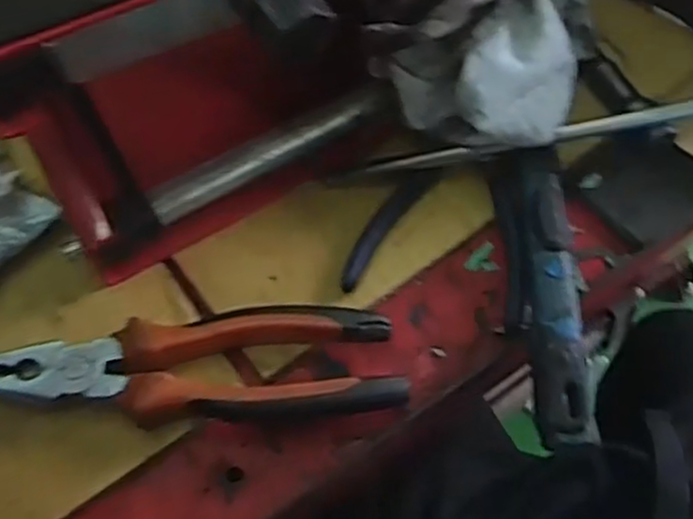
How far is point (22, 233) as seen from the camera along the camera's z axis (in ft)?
1.300

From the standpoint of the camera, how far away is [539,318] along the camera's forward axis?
34.9cm

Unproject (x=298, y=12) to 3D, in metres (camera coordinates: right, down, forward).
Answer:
(-0.017, -0.089, 0.273)

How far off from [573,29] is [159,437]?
0.304m

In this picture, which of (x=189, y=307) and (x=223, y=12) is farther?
(x=189, y=307)

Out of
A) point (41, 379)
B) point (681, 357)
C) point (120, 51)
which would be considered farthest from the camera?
point (681, 357)

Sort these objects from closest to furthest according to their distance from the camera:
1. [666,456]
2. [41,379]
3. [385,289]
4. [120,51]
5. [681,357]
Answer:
1. [120,51]
2. [41,379]
3. [385,289]
4. [666,456]
5. [681,357]

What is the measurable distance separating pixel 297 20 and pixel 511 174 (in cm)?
15.6

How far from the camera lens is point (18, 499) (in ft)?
1.126

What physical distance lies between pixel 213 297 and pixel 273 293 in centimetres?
3.0

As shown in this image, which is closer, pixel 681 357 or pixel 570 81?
pixel 570 81

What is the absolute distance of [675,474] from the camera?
599 millimetres

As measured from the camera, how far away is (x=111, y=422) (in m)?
0.355

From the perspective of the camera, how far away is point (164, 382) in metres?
0.338

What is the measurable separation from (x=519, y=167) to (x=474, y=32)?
0.071 meters

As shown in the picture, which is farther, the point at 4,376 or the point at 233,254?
the point at 233,254

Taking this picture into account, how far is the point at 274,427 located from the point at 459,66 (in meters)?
0.196

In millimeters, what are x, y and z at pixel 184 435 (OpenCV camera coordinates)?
(-76, 83, 357)

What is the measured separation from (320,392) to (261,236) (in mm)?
96

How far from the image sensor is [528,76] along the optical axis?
0.364 meters

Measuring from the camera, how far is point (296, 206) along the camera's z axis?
1.307 feet

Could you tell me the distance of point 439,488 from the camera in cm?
63.8

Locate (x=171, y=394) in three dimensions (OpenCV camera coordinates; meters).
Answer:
(-0.078, 0.060, 0.337)
